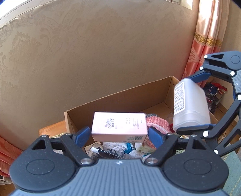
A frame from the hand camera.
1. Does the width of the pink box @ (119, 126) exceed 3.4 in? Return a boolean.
False
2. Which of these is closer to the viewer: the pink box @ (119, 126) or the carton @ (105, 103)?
The pink box
